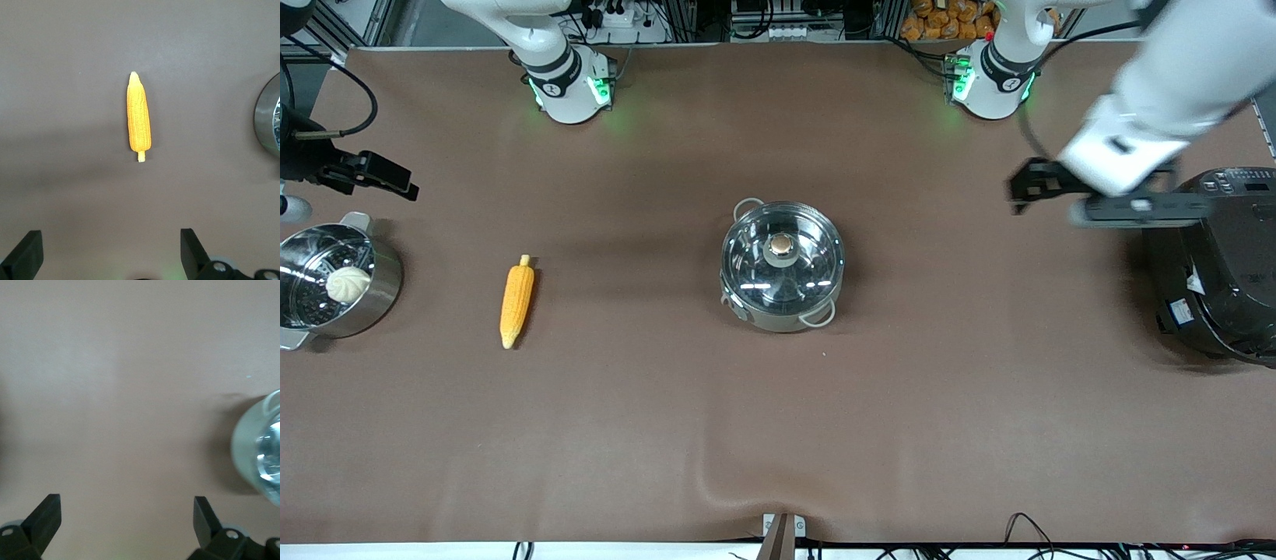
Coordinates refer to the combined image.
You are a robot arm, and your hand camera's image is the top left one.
Gripper-to-corn at <138, 115> alignment offset, please.
Approximately 39 millimeters to the right and 86 millimeters up.
how far forward must the claw go to be level with the corn at <138, 115>
377 millimeters in the pointing direction.
